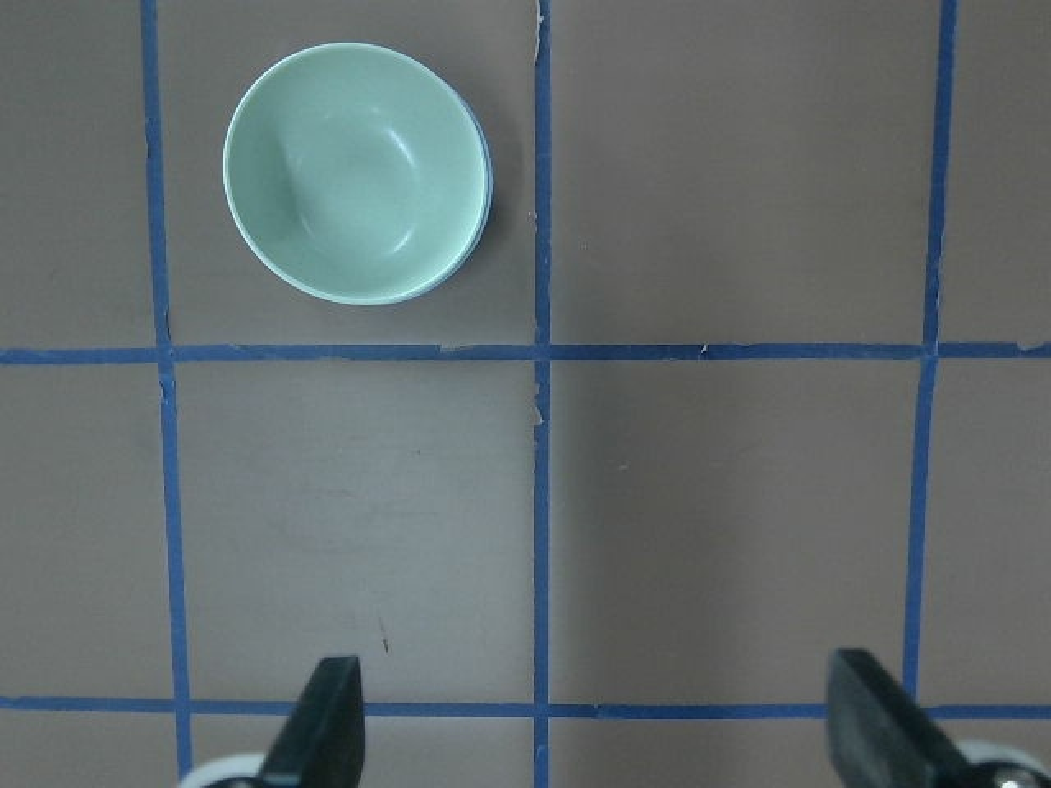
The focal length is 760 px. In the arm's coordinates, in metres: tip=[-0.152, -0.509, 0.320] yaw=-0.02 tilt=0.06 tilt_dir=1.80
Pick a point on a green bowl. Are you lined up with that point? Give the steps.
Green bowl: at (353, 174)
Where the gripper would land: (561, 458)
Gap right in the picture ≈ -0.124 m
Gap up in the picture ≈ 0.178 m
Picture right, in the arm's axes = (cos(yaw), sin(yaw)) = (cos(-0.02), sin(-0.02)) = (1.000, -0.020)
Picture up, in the arm's axes = (-sin(yaw), cos(yaw)) = (0.020, 1.000)
Move = gap right × picture right + gap up × picture up = -0.124 × (1.000, -0.020) + 0.178 × (0.020, 1.000) = (-0.120, 0.180) m
Target = tip + move = (-0.152, -0.509) + (-0.120, 0.180) = (-0.272, -0.329) m
Length of the move = √((-0.120)² + 0.180²) = 0.216 m
Lined up (within 0.02 m)? 0.216 ≥ 0.02, so no
